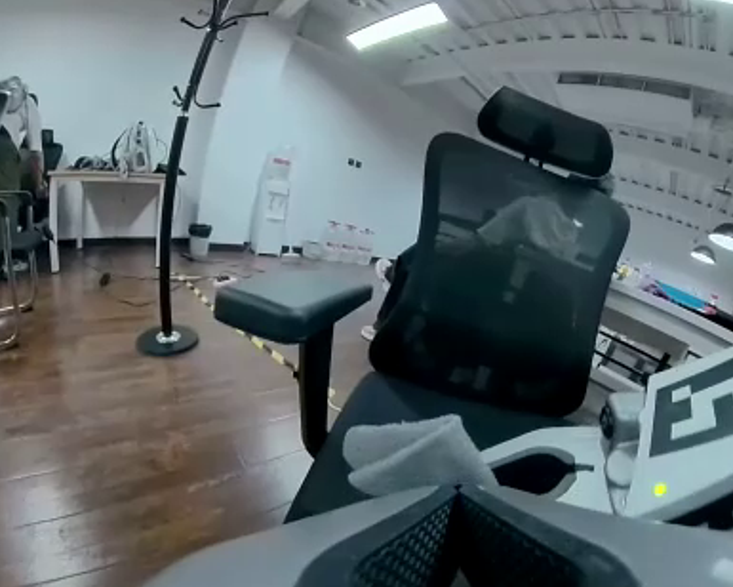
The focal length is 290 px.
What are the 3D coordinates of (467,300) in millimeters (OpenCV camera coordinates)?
(198, 9, 548)

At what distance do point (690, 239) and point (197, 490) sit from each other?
680.8 centimetres

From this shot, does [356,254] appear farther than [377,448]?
Yes

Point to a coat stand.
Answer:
(174, 168)

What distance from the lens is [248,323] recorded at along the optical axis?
19.0 cm

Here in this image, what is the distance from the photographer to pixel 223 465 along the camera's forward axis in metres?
0.755

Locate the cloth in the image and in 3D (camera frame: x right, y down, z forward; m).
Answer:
(410, 452), at (0.021, 0.090, 0.146)

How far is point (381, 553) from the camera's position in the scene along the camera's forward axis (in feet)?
0.188

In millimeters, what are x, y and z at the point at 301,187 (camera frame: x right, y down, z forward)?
(-826, -1309, 3677)

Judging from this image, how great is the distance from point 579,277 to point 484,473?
0.579 meters

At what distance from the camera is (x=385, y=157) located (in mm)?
4166

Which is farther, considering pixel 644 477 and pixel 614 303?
pixel 614 303

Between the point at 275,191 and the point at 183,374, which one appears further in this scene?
the point at 275,191

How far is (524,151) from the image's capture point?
651 millimetres

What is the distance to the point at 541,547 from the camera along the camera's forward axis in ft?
0.147

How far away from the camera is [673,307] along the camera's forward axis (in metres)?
0.424

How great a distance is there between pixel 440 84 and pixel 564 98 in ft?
6.798

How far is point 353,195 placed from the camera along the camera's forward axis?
4.085 metres

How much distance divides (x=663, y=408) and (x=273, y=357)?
1.501 metres
